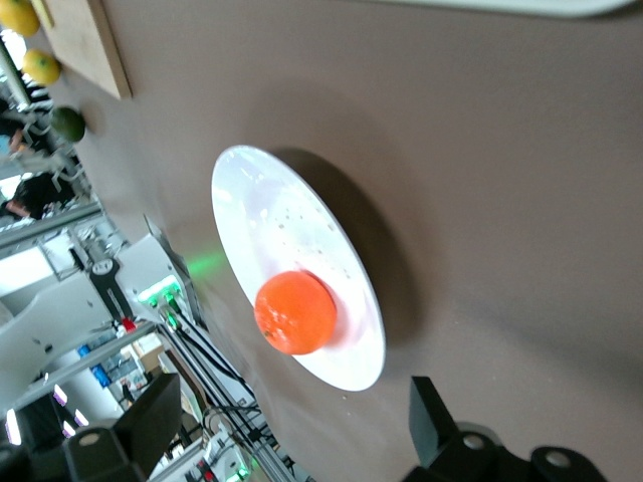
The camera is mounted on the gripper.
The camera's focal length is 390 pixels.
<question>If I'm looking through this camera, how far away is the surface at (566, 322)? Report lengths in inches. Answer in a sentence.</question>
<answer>Along the camera's viewing axis, the surface at (566, 322) is 6.9 inches out.</answer>
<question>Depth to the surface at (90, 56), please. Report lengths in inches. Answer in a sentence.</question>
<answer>Looking through the camera, the surface at (90, 56) is about 21.2 inches away.</answer>
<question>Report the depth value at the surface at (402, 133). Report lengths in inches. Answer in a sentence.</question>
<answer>Looking through the camera, the surface at (402, 133) is about 7.9 inches away.</answer>
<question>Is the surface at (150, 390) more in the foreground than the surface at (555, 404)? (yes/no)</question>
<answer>Yes</answer>
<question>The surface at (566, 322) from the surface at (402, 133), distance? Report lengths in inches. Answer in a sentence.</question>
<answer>The distance from the surface at (566, 322) to the surface at (402, 133) is 4.7 inches.</answer>
